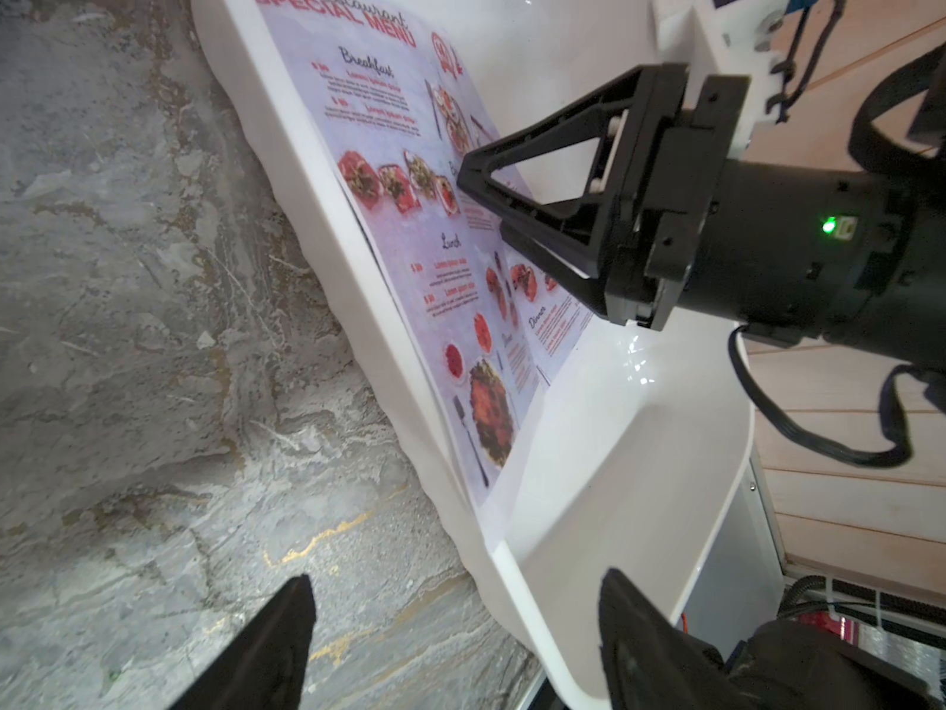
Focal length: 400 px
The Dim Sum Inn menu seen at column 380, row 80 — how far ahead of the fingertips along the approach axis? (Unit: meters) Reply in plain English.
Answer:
The forward offset of the Dim Sum Inn menu seen at column 380, row 80 from the gripper's fingertips along the gripper's axis is 0.119 m.
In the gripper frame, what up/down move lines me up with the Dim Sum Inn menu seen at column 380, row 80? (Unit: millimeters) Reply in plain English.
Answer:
The TCP, moving up or down in the gripper's own frame to center on the Dim Sum Inn menu seen at column 380, row 80, needs to go 110 mm up.
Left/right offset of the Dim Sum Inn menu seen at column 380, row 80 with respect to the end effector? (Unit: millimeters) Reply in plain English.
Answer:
The left/right displacement of the Dim Sum Inn menu seen at column 380, row 80 relative to the tool tip is 29 mm left.
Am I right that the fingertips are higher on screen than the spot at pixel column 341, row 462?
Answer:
No.
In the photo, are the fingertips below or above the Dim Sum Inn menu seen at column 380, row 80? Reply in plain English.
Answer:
In the photo, the fingertips are below the Dim Sum Inn menu seen at column 380, row 80.
